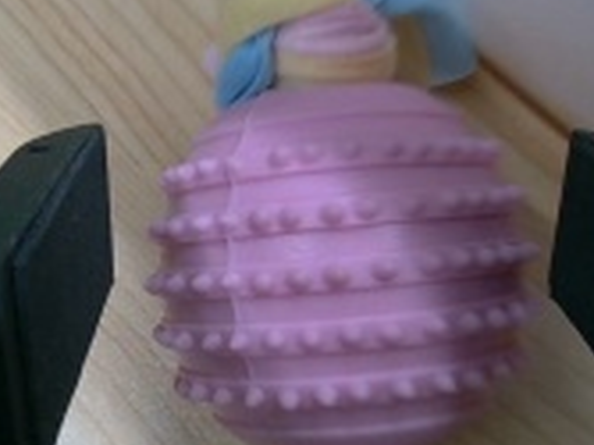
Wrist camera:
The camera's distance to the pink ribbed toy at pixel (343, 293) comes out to 0.078 m.
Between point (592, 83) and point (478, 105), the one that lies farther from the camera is point (478, 105).
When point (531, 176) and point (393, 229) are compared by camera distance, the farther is point (531, 176).
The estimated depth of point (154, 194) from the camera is 0.156 m.
